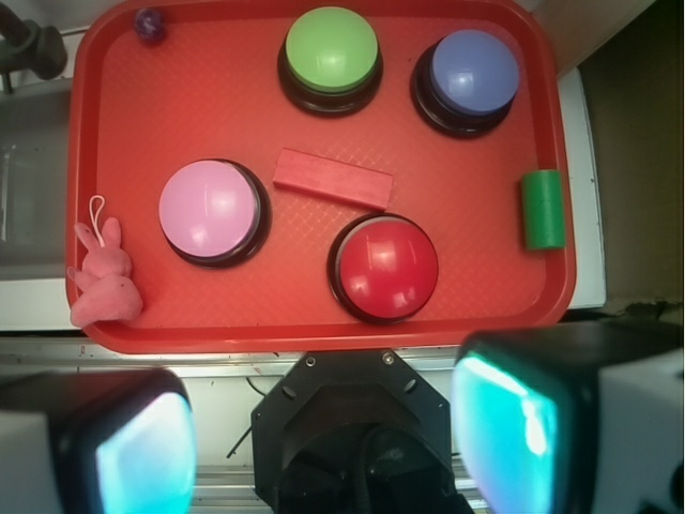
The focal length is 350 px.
Which sits in front relative to the camera, the spot at (584, 235) or the spot at (183, 225)? Answer: The spot at (183, 225)
In this picture, how far from the camera is the spot at (535, 238)? Answer: 10.7 inches
Let me know whether the spot at (383, 39) is farther from the camera than 18 inches. Answer: No
Give me the depth of the spot at (328, 359). Answer: 10.7 inches
Straight-line distance, the spot at (535, 238) to the spot at (584, 235)? Answer: 2.3 inches
Depth to the spot at (224, 73), please. Answer: 11.4 inches
